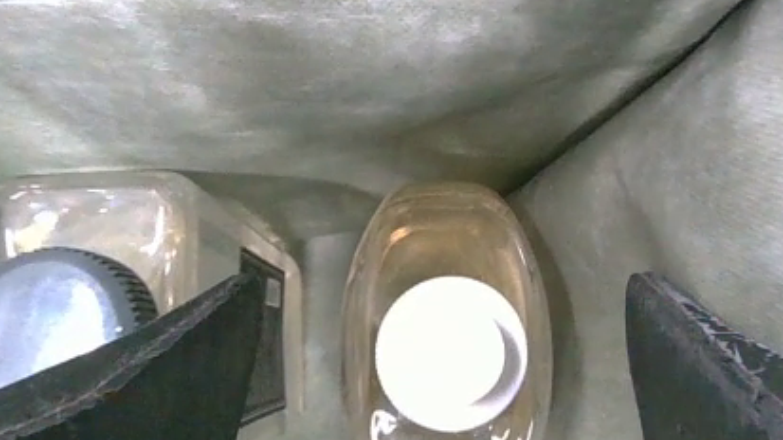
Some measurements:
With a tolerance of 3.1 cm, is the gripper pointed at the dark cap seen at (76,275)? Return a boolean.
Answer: false
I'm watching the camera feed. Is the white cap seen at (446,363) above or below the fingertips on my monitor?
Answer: below
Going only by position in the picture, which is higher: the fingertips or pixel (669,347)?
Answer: the fingertips
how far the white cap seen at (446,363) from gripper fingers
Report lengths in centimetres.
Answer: 1.4 cm
